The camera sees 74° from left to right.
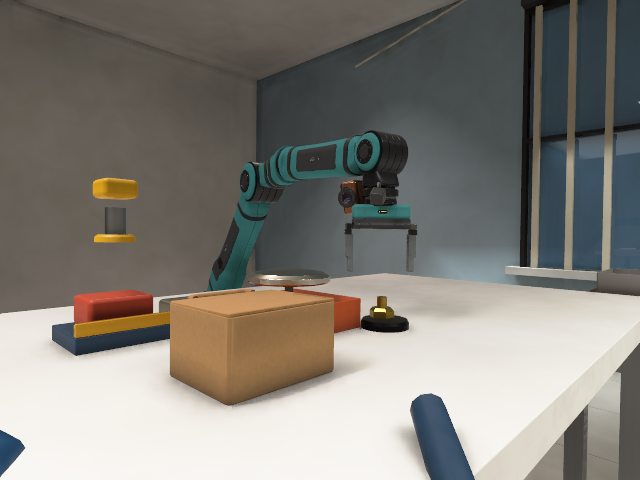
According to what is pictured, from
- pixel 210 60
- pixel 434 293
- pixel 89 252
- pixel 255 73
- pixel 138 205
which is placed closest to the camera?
pixel 434 293

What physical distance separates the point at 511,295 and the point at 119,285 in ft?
14.241

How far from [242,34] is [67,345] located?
4.534 metres

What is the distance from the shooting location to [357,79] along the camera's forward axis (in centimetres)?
459.2

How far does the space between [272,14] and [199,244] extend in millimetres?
2740

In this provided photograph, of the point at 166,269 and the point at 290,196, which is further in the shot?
the point at 290,196

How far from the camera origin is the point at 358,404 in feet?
1.424

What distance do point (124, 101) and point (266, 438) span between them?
16.369ft

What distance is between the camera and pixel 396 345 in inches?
26.14

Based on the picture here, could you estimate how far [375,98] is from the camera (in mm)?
4425

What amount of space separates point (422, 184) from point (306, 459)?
153.90 inches

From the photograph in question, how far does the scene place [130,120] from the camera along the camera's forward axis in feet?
15.175

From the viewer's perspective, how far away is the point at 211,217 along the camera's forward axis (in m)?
5.373

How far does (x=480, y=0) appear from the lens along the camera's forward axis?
11.941ft

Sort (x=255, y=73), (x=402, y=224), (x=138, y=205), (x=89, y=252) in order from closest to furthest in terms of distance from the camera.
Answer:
(x=402, y=224)
(x=89, y=252)
(x=138, y=205)
(x=255, y=73)

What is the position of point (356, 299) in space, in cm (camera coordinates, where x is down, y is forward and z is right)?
(11.0, 77.8, 6.7)

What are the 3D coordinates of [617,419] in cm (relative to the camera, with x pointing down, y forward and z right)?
(93.5, 219.4, 155.0)

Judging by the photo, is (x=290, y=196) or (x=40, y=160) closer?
(x=40, y=160)

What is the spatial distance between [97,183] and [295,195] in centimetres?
466.3

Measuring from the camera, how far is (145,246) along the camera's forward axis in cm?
477.2

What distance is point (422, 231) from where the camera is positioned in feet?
13.271

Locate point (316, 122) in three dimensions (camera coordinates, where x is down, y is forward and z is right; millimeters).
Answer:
(-1404, 5032, -42)

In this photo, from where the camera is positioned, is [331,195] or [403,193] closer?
[403,193]
